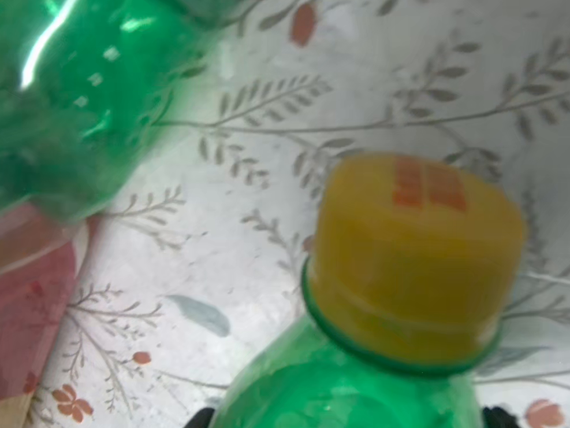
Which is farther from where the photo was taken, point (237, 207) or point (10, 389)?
point (10, 389)

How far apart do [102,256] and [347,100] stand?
10.6 centimetres

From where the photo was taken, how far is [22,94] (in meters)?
0.089

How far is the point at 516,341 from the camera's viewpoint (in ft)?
0.351

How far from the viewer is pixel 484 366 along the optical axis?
113mm

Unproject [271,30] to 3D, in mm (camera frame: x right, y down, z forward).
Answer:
(-3, -48, 111)

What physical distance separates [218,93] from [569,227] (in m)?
0.107

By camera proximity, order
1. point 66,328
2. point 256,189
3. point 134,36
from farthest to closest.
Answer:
point 66,328 > point 256,189 > point 134,36

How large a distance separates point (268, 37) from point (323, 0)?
18mm

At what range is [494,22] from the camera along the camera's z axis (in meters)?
0.089

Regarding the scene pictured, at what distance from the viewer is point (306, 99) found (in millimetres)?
113

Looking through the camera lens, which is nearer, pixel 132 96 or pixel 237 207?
pixel 132 96

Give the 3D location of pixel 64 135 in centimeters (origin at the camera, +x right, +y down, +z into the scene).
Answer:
(-4.8, -1.7, 9.8)

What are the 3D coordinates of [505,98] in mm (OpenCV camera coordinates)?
(57, -28, 92)

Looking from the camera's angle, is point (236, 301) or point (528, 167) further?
point (236, 301)

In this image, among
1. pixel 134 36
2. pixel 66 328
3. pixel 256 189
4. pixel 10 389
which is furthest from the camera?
pixel 66 328

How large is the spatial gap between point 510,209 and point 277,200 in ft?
0.226

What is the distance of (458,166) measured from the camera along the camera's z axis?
100 mm

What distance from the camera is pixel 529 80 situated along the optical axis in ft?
0.291

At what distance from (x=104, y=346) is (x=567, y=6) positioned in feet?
0.619

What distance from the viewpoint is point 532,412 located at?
0.363 ft

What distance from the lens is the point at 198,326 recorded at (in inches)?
5.92

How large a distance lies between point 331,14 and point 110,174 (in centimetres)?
7.1
